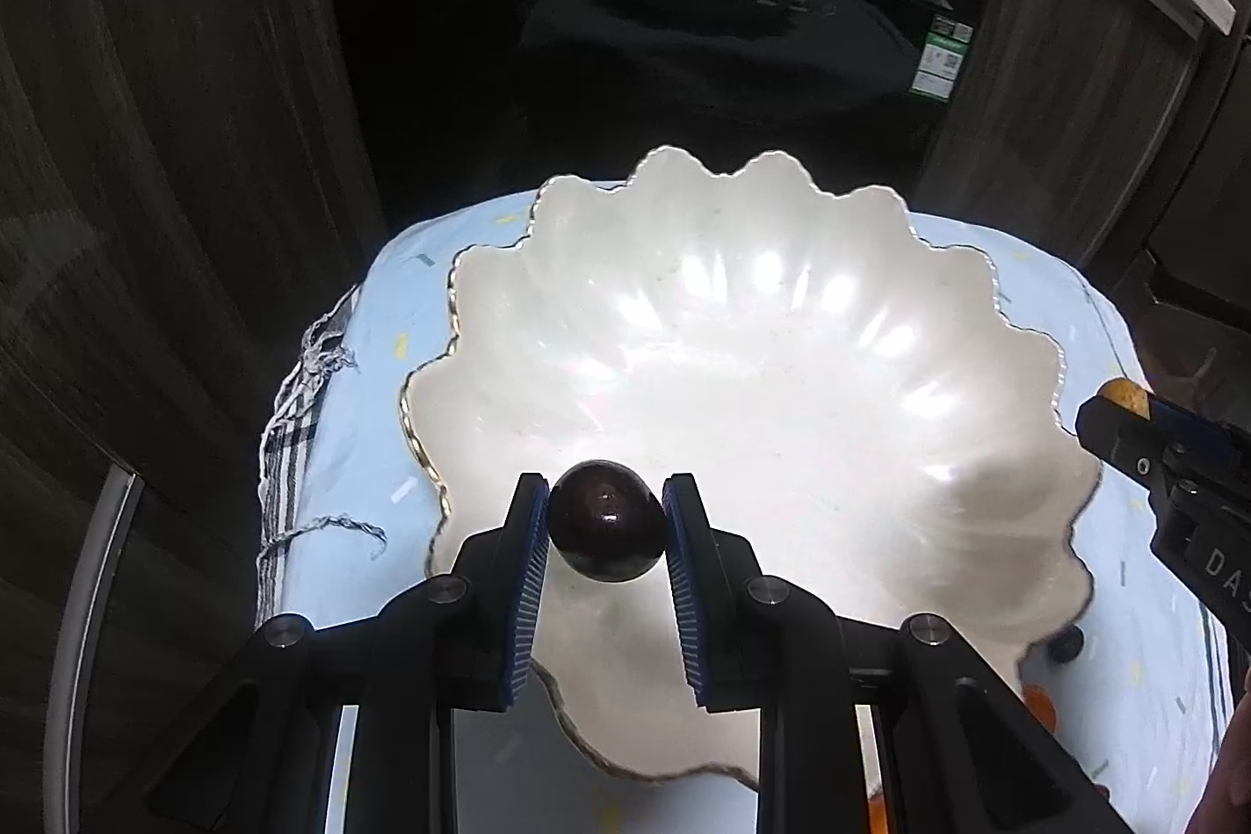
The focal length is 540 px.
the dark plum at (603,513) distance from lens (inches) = 4
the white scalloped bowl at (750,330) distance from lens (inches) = 10
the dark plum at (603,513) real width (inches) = 1
